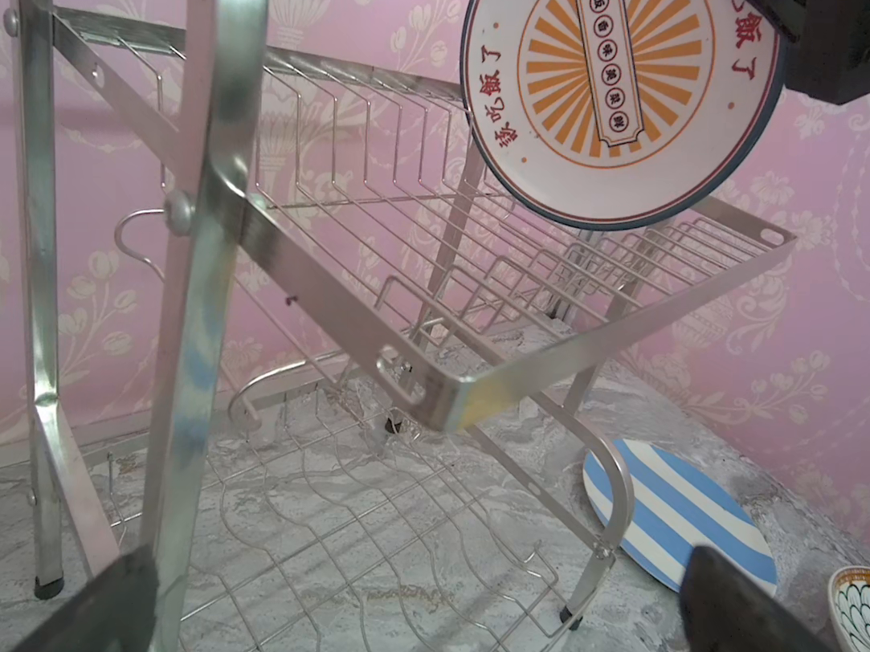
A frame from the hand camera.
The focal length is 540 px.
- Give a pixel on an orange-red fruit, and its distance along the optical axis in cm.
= no orange-red fruit visible
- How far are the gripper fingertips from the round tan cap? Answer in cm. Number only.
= round tan cap not found
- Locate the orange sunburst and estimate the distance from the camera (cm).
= (613,44), 34.1 cm
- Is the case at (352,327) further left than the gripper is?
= no case in view
